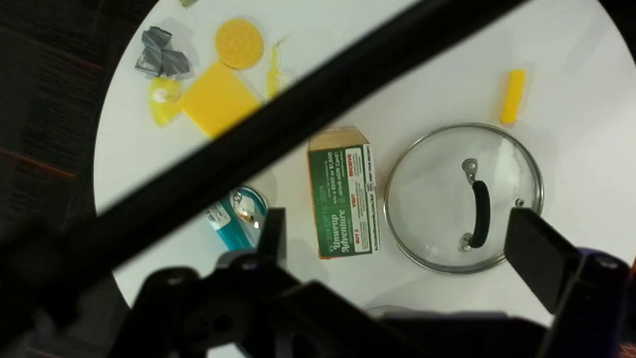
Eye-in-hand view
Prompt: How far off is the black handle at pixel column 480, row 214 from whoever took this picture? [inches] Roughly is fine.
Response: I'd say 15 inches.

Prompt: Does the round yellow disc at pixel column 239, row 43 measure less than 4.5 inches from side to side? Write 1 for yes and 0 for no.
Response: 1

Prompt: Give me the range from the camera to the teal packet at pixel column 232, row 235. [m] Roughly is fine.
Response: I'd estimate 0.43 metres.

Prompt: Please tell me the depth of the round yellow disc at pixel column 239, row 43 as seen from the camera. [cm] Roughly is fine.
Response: Approximately 41 centimetres.

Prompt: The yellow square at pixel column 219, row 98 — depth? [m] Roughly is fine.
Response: The yellow square at pixel column 219, row 98 sits about 0.42 metres away.

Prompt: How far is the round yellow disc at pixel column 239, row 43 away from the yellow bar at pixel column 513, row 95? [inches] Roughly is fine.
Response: roughly 11 inches

